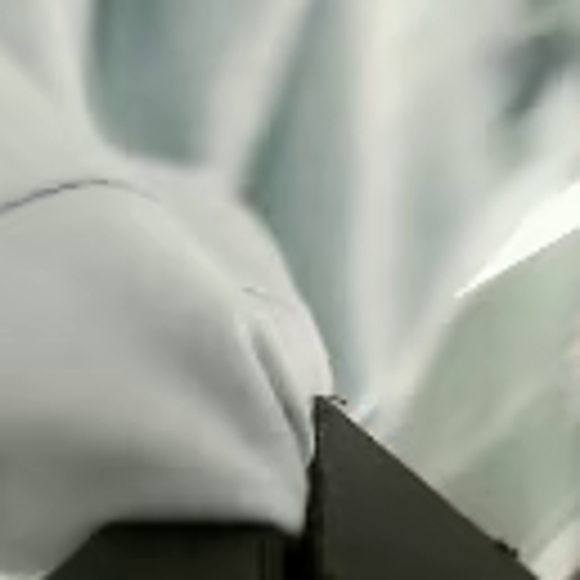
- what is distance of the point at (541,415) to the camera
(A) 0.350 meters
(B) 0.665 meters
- (B) 0.665 meters
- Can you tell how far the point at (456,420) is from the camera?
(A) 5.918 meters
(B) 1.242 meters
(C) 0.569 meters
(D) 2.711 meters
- (C) 0.569 meters
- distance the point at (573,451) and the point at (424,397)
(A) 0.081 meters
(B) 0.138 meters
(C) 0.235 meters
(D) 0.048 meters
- (C) 0.235 meters
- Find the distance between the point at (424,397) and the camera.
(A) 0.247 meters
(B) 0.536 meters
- (B) 0.536 meters
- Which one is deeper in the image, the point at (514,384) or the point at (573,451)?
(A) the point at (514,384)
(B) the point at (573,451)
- (B) the point at (573,451)
